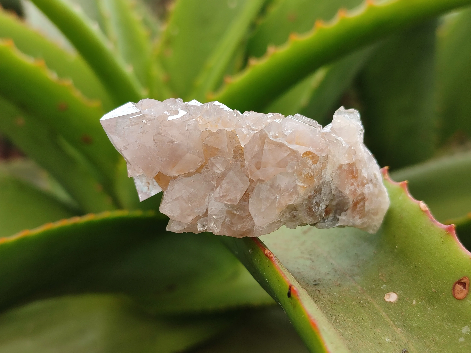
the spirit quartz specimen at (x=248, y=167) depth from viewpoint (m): 0.122
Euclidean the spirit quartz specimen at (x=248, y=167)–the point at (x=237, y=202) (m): 0.008
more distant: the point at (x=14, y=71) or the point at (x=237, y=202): point at (x=14, y=71)
